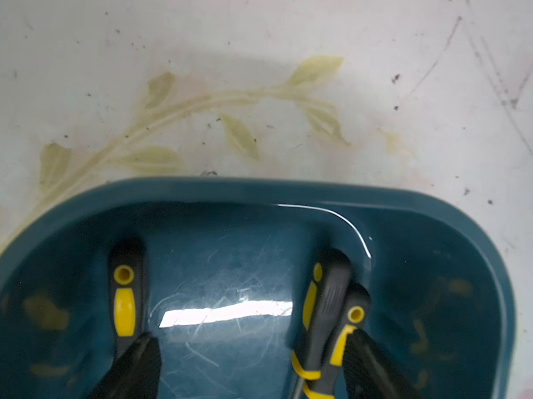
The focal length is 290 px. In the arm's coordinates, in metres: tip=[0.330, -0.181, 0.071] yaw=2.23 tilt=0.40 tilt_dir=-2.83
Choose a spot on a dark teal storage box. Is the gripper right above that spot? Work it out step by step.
Dark teal storage box: pixel (233, 235)
Going straight down, the gripper lands at: (237, 278)
Offset right in the image ≈ -0.003 m
Offset up in the image ≈ 0.021 m
Image right, in the arm's axes = (cos(yaw), sin(yaw)) = (cos(2.23), sin(2.23)) = (-0.612, 0.790)
Image up, in the arm's axes = (-sin(yaw), cos(yaw)) = (-0.790, -0.612)
Move = offset right × image right + offset up × image up = -0.003 × (-0.612, 0.790) + 0.021 × (-0.790, -0.612) = (-0.015, -0.015) m
Goal = tip + move = (0.330, -0.181) + (-0.015, -0.015) = (0.315, -0.196) m
Distance to move = √((-0.015)² + (-0.015)²) = 0.021 m
Lined up (within 0.02 m)? 0.021 ≥ 0.02, so no
